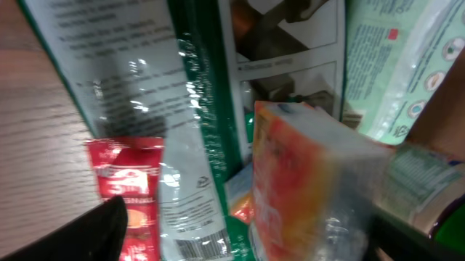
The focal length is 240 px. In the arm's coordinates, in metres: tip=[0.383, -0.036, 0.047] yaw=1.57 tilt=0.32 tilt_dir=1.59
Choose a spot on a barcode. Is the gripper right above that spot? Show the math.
Barcode: pixel (207, 249)
Going straight down, the gripper lands at: (206, 161)
Offset right in the image: about -0.001 m
Offset up in the image: about -0.076 m
Image right, in the arm's axes = (cos(yaw), sin(yaw)) = (cos(1.57), sin(1.57)) = (0.001, 1.000)
Image up, in the arm's axes = (-sin(yaw), cos(yaw)) = (-1.000, 0.001)
Move = offset right * image right + offset up * image up = -0.001 * (0.001, 1.000) + (-0.076) * (-1.000, 0.001) = (0.076, -0.001) m
New position = tip + move = (0.383, -0.036) + (0.076, -0.001) = (0.459, -0.037) m
Length of the move = sqrt(0.076^2 + (-0.001)^2) = 0.076 m
Lined up (within 0.02 m)? 0.076 >= 0.02, so no
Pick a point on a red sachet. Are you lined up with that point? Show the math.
Red sachet: pixel (125, 156)
Going straight down, the gripper lands at: (206, 161)
Offset right in the image: about -0.040 m
Offset up in the image: about 0.013 m
Image right, in the arm's axes = (cos(yaw), sin(yaw)) = (cos(1.57), sin(1.57)) = (0.001, 1.000)
Image up, in the arm's axes = (-sin(yaw), cos(yaw)) = (-1.000, 0.001)
Move = offset right * image right + offset up * image up = -0.040 * (0.001, 1.000) + 0.013 * (-1.000, 0.001) = (-0.013, -0.040) m
New position = tip + move = (0.383, -0.036) + (-0.013, -0.040) = (0.370, -0.076) m
Length of the move = sqrt((-0.013)^2 + (-0.040)^2) = 0.042 m
Lined up (within 0.02 m)? 0.042 >= 0.02, so no
